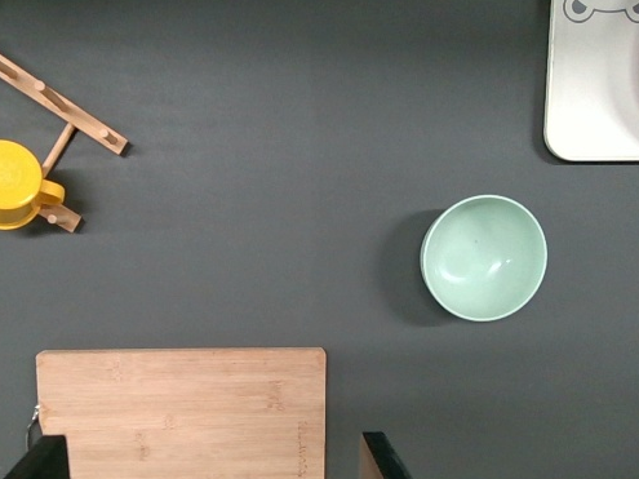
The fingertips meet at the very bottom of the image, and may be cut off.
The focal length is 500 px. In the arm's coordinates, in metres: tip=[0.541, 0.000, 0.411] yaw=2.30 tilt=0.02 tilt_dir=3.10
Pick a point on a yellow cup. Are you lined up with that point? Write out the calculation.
Yellow cup: pixel (4, 187)
Going straight down, the gripper lands at: (234, 304)
Error right in the image ≈ -0.208 m
Error up in the image ≈ 0.126 m
Image right, in the arm's axes = (cos(yaw), sin(yaw)) = (cos(2.30), sin(2.30)) = (-0.666, 0.746)
Image up, in the arm's axes = (-sin(yaw), cos(yaw)) = (-0.746, -0.666)
Move = error right × image right + error up × image up = -0.208 × (-0.666, 0.746) + 0.126 × (-0.746, -0.666) = (0.045, -0.239) m
New position = tip + move = (0.541, 0.000) + (0.045, -0.239) = (0.586, -0.239) m
Distance to move = √(0.045² + (-0.239)²) = 0.243 m
Lined up (within 0.02 m)? 0.243 ≥ 0.02, so no
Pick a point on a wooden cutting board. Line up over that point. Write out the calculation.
Wooden cutting board: pixel (196, 444)
Going straight down, the gripper lands at: (234, 304)
Error right in the image ≈ -0.046 m
Error up in the image ≈ -0.164 m
Image right, in the arm's axes = (cos(yaw), sin(yaw)) = (cos(2.30), sin(2.30)) = (-0.666, 0.746)
Image up, in the arm's axes = (-sin(yaw), cos(yaw)) = (-0.746, -0.666)
Move = error right × image right + error up × image up = -0.046 × (-0.666, 0.746) + (-0.164) × (-0.746, -0.666) = (0.153, 0.075) m
New position = tip + move = (0.541, 0.000) + (0.153, 0.075) = (0.694, 0.075) m
Distance to move = √(0.153² + 0.075²) = 0.170 m
Lined up to begin with (within 0.02 m)? 0.170 ≥ 0.02, so no
